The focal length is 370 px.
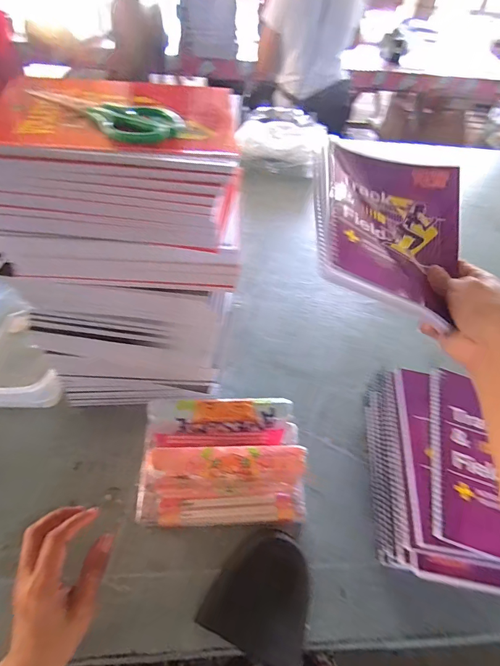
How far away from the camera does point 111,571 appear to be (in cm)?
39.4

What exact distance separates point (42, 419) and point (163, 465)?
0.764 ft

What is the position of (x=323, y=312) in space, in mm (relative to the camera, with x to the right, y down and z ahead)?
(133, -36, 680)

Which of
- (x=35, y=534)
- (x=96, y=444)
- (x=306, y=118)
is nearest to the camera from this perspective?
(x=35, y=534)

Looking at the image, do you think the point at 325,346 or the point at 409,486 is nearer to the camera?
the point at 409,486

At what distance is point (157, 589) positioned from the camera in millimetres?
406

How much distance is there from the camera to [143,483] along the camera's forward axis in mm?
427

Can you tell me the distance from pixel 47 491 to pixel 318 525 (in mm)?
319

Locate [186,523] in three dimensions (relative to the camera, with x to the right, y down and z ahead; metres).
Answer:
(-0.071, 0.211, 0.414)

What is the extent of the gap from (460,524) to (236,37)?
2.159m

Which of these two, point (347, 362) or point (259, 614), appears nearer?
point (259, 614)

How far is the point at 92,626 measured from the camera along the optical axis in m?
0.362

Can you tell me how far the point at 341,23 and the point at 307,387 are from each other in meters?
1.641

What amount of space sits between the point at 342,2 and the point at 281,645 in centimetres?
196.3

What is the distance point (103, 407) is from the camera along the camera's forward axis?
0.513 meters

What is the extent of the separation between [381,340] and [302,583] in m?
0.383

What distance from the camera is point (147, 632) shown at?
1.278 ft

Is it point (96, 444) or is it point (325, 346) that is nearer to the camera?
point (96, 444)

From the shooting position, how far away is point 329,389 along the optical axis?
0.556m

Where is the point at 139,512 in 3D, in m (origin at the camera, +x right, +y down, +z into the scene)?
(-0.122, 0.198, 0.412)

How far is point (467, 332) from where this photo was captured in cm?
30.5

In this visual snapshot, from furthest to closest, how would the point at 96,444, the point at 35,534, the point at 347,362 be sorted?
1. the point at 347,362
2. the point at 96,444
3. the point at 35,534

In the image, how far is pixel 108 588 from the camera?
1.254 feet
